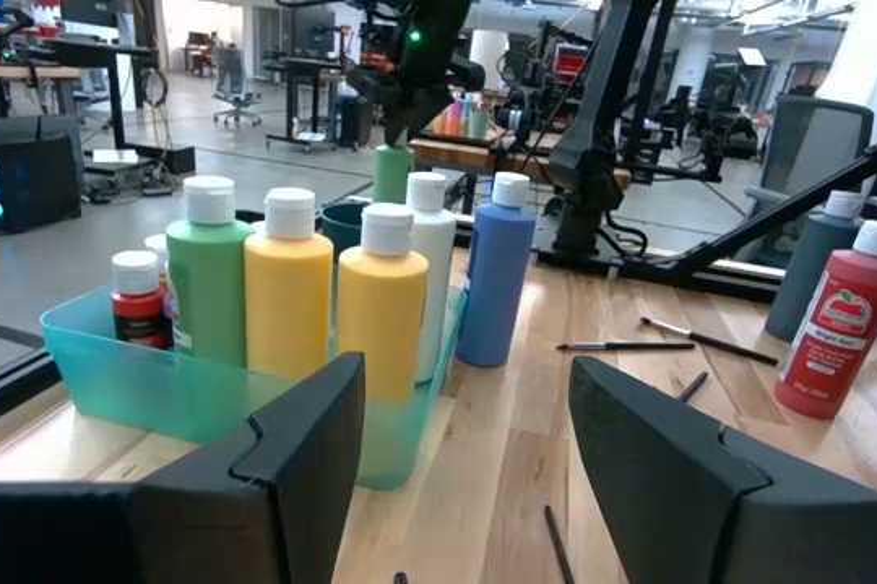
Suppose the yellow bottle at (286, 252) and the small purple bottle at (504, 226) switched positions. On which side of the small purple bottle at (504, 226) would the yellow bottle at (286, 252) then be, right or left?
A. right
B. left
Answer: A. right
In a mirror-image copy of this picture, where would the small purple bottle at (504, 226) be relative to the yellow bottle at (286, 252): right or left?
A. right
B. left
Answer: B. left
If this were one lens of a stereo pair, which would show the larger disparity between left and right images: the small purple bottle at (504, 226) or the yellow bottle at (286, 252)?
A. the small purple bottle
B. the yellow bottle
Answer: B. the yellow bottle
